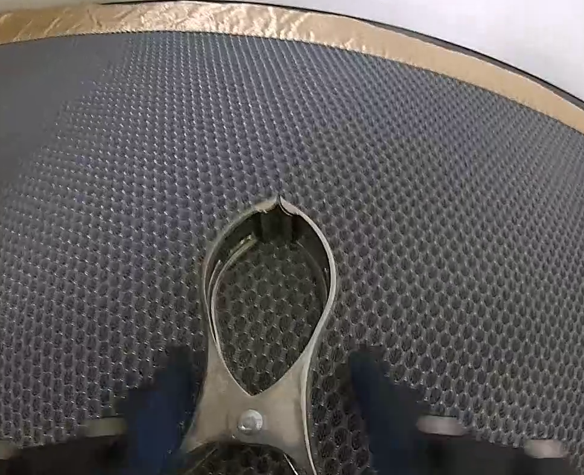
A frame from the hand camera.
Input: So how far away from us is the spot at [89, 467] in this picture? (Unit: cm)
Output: 5.8 cm
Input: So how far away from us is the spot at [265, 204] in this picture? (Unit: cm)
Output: 13.2 cm
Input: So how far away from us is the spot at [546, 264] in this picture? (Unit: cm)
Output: 13.7 cm
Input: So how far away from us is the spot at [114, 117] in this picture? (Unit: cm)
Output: 17.7 cm
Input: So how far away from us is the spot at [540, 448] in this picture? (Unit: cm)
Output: 6.2 cm
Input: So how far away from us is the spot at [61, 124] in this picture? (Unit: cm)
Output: 17.6 cm
